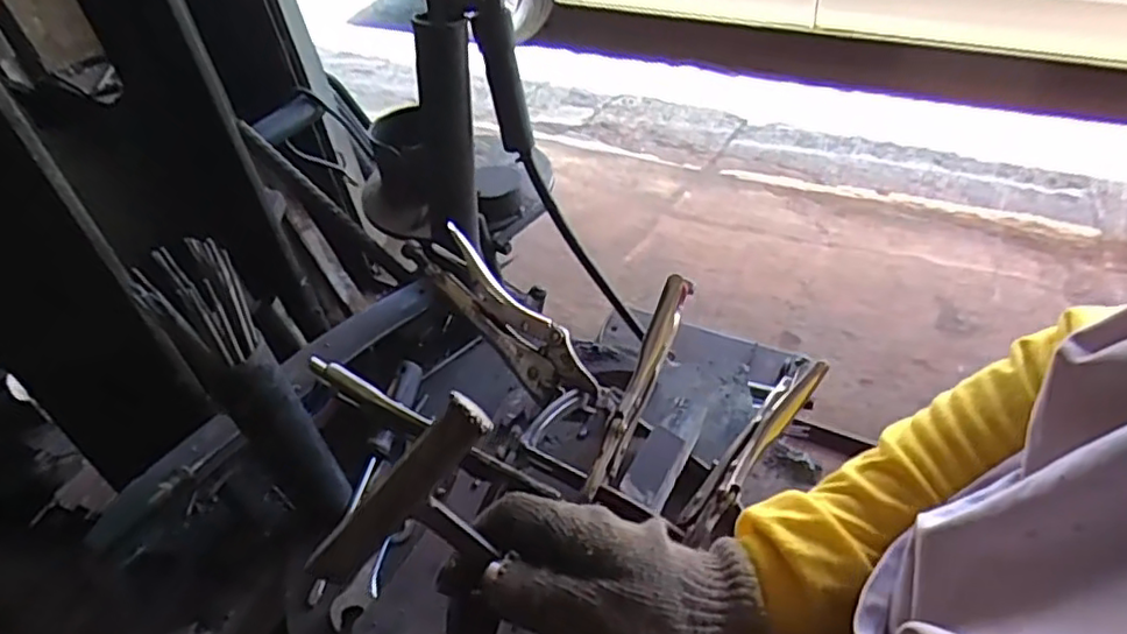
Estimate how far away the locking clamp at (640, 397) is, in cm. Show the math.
Endpoints: (683, 278), (591, 501)
Real span ≈ 17.3 cm
Apparent span = √((683 - 591)² + (501 - 278)²) = 241 px
Focal length ≈ 740 px
Depth = focal length · real span / apparent span = 740 · 17.3 / 241 = 53.1 cm
